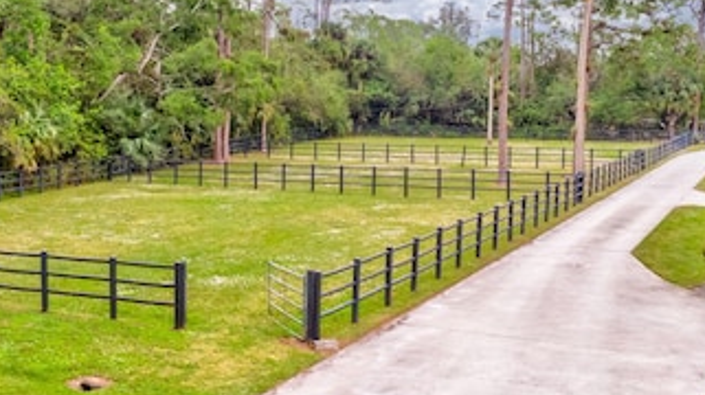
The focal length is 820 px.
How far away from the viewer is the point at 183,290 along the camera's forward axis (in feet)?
38.6

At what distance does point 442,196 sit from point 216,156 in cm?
1718

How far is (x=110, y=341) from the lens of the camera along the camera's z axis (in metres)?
11.1

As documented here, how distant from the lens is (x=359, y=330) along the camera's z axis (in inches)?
479

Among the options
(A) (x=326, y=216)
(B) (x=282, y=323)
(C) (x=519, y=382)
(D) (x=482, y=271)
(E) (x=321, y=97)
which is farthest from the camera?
(E) (x=321, y=97)

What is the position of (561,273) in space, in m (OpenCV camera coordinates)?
(4.05, 1.47, 16.69)

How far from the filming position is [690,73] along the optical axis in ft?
206

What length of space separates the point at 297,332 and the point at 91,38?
29048mm

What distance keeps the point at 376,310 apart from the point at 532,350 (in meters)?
2.71

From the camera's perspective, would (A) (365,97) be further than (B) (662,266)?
Yes

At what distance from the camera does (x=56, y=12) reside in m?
38.0

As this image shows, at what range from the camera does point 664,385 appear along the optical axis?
10.3 metres

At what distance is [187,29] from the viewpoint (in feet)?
130

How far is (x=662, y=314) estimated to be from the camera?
13799 mm

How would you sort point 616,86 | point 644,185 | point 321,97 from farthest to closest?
point 616,86, point 321,97, point 644,185

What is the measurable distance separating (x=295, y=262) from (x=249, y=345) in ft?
18.6

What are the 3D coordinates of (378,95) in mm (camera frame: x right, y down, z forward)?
(2218, -9056, 72774)

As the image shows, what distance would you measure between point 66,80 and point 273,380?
2361cm

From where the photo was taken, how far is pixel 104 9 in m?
39.4

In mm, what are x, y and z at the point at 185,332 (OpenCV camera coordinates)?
(-2401, 1929, 11682)

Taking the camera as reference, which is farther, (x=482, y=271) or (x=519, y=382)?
(x=482, y=271)

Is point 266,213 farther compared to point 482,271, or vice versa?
point 266,213

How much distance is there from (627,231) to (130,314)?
1421 cm
